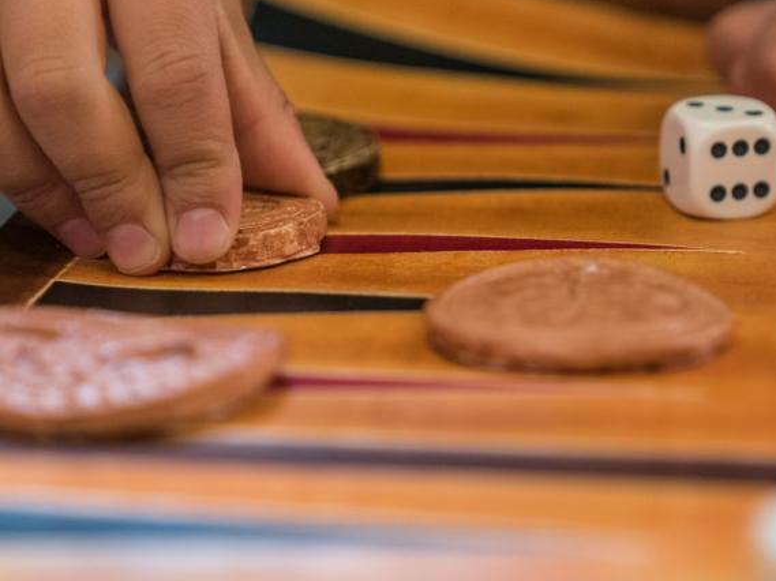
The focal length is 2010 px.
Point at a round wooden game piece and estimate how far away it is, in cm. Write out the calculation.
Location: (577, 317)
Edges: (427, 317), (730, 319)
Apparent size = √((730 − 427)² + (319 − 317)²) = 303 px
True size ≈ 3.3 cm
Depth = focal length × true size / apparent size = 2010 × 3.3 / 303 = 21.9 cm
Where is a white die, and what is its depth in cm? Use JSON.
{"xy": [722, 156], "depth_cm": 26.3}
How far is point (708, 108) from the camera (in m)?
0.270
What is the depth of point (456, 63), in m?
0.358
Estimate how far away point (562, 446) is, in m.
0.200
